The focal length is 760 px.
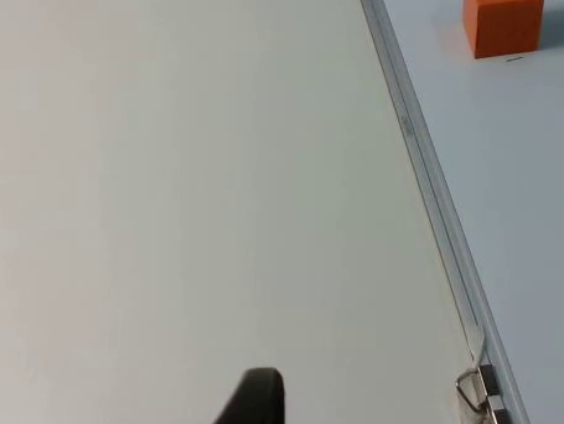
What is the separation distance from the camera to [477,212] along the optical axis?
496 millimetres

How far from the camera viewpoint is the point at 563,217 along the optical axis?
485 mm

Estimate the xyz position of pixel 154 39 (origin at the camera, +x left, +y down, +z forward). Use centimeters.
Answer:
(11.1, -15.1, 67.2)

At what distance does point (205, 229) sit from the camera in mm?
521

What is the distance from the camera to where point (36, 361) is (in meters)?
0.47

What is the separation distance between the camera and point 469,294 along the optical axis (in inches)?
17.98

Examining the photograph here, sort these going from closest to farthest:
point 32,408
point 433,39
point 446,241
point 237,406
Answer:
1. point 237,406
2. point 32,408
3. point 446,241
4. point 433,39

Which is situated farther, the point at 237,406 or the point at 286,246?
the point at 286,246

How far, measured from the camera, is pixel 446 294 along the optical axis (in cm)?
46.3

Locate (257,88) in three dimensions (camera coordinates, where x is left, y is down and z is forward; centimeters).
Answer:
(2.0, -10.0, 61.4)

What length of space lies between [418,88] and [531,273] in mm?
186

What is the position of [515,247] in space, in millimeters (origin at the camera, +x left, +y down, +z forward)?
(-147, 22, 475)

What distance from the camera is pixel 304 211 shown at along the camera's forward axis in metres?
0.52

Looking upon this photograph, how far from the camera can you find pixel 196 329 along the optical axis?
46.9 cm

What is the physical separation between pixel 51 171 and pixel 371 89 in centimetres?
25.1

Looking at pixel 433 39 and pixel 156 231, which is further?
pixel 433 39

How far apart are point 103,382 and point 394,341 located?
17.2cm

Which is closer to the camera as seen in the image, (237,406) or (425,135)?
(237,406)

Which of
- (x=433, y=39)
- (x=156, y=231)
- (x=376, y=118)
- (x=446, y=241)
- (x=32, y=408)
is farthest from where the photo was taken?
(x=433, y=39)

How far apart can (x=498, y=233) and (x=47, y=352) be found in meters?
0.29

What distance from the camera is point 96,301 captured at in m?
0.49

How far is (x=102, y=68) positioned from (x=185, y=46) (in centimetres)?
7.2

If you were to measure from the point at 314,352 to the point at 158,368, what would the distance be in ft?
0.30
